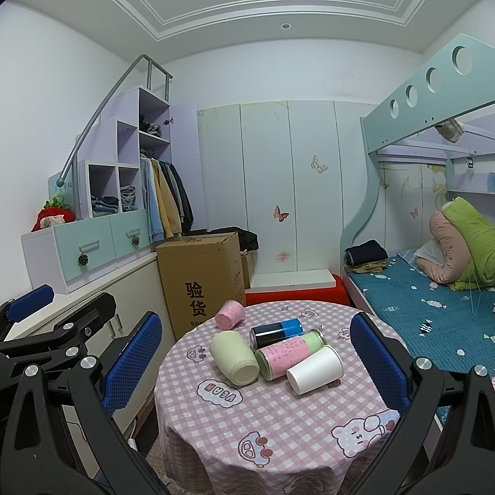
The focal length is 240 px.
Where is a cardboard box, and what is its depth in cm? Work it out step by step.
Location: (247, 256)
Endpoints: (248, 251), (248, 288)
Apparent size = 288 − 251 = 37 px
Actual size ≈ 27.0 cm
Depth = focal length × actual size ÷ apparent size = 240 × 27.0 ÷ 37 = 175.1 cm
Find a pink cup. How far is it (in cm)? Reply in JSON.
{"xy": [230, 313], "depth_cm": 61.0}
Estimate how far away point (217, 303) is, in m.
1.32
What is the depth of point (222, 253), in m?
1.24
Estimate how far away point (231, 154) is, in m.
1.82
